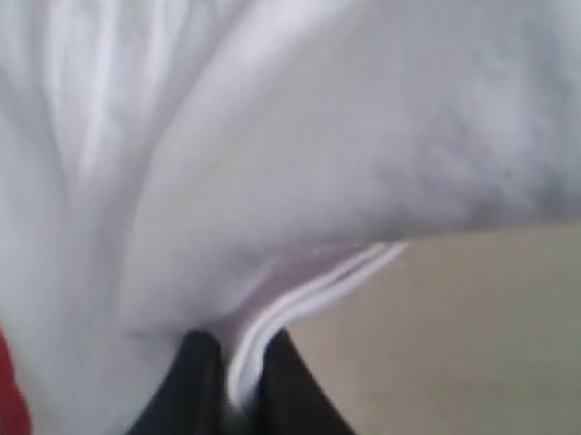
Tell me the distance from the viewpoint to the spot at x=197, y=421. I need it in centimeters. 9 centimetres.
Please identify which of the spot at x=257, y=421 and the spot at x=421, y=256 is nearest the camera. The spot at x=257, y=421.
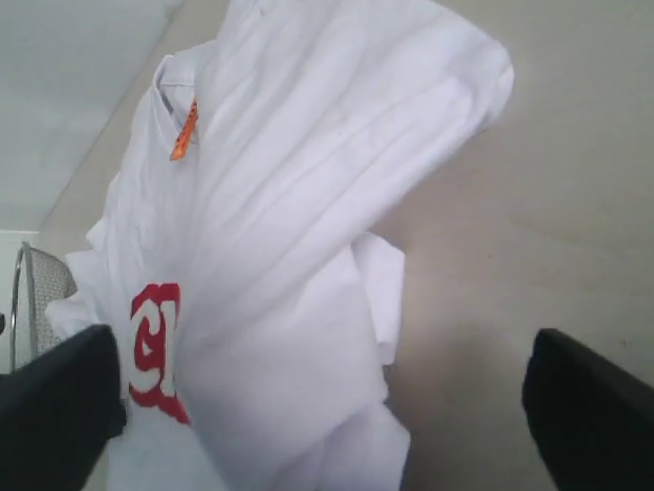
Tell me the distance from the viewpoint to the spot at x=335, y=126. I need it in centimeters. 15 centimetres.
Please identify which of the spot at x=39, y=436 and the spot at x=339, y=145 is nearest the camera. The spot at x=39, y=436.
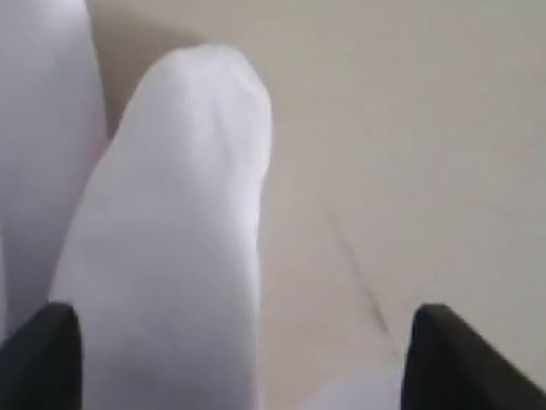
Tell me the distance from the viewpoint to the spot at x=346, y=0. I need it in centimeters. 18 centimetres.
